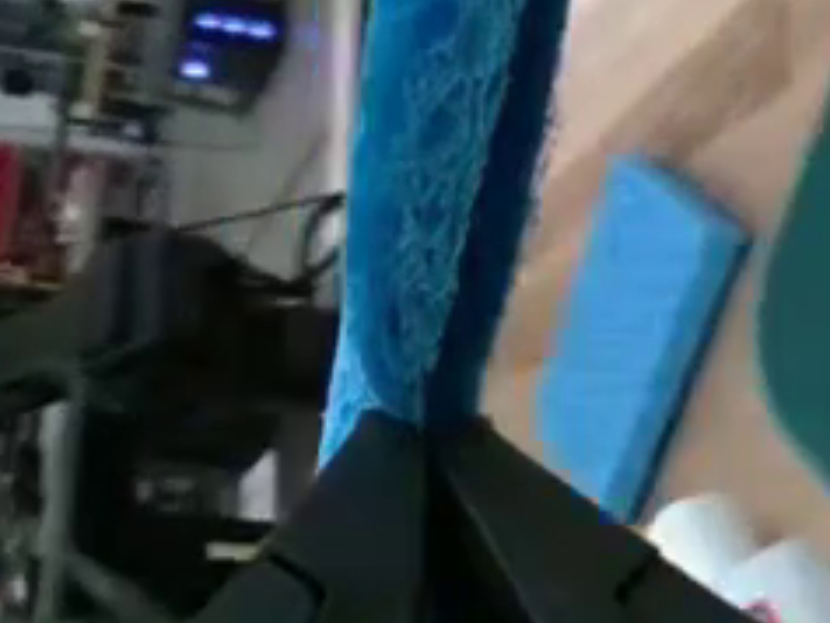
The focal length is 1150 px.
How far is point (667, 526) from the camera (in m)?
0.300
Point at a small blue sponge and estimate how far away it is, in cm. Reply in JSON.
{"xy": [446, 120], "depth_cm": 9.4}
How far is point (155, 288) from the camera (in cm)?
53.8
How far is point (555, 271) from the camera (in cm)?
44.4
